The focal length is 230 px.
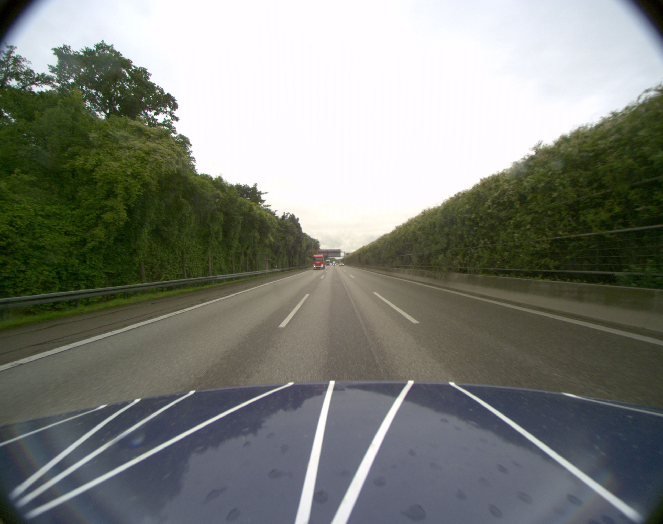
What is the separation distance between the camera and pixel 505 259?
8.98 meters

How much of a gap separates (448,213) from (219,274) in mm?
20170

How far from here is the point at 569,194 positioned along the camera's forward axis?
627 centimetres

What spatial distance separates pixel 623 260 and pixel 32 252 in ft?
60.1

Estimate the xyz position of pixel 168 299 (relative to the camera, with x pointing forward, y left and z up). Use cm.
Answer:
(1181, 831, -180)

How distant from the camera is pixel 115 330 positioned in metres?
6.37

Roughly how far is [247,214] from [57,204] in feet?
51.6

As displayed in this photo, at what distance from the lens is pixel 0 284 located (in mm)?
7969

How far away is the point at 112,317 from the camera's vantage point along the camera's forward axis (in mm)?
7908

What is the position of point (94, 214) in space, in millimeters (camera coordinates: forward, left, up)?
(10404, 10653, 2260)

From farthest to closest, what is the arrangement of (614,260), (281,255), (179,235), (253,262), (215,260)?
(281,255) → (253,262) → (215,260) → (179,235) → (614,260)

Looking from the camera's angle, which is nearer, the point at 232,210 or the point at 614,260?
the point at 614,260

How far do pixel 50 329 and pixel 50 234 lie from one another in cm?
504

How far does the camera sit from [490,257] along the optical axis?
997cm

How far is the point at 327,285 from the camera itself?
658 inches

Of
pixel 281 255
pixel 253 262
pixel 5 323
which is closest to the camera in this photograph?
pixel 5 323

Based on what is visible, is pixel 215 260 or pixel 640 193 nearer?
pixel 640 193

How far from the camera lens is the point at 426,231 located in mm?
16007

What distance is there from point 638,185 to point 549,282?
10.7 ft

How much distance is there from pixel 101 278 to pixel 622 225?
18920mm

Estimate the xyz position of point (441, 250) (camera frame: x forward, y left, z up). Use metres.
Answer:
(13.73, -6.39, 0.86)

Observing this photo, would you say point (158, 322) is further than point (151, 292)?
No

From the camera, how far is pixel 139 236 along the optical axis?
12432 mm
